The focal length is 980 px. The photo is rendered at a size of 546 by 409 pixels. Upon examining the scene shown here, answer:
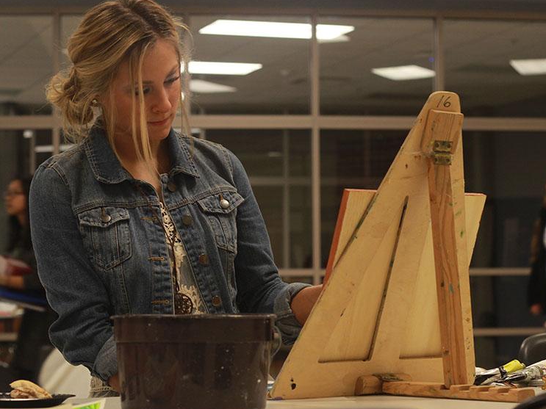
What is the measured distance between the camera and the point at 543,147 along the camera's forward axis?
8.03 meters

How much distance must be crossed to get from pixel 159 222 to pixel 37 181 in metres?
0.22

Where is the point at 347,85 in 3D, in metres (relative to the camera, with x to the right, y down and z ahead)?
(0.59, -0.95, 7.82)

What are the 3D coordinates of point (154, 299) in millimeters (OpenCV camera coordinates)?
(-205, 165, 1698)

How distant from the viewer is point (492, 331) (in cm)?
788

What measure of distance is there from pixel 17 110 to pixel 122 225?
630cm

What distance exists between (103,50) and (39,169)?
24cm

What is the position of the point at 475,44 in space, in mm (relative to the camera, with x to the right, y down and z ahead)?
(1623, -1287, 7926)

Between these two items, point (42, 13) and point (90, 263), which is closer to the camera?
point (90, 263)

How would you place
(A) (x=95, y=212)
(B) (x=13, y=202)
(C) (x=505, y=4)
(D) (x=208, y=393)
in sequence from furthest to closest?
(C) (x=505, y=4)
(B) (x=13, y=202)
(A) (x=95, y=212)
(D) (x=208, y=393)

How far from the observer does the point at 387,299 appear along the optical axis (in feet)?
5.16

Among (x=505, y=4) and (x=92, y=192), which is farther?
(x=505, y=4)

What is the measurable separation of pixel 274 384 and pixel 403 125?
21.2ft

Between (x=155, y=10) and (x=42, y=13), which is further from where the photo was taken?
(x=42, y=13)

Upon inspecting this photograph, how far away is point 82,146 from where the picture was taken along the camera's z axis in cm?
174

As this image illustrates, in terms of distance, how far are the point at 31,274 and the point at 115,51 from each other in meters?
3.60

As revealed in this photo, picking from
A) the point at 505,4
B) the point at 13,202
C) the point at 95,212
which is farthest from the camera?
the point at 505,4

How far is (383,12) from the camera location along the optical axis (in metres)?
7.67

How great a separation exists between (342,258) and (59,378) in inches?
74.1

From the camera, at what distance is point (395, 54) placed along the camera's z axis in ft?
25.8

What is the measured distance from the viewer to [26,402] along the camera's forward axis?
140 centimetres

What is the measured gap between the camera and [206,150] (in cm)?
188

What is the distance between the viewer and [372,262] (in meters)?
1.54
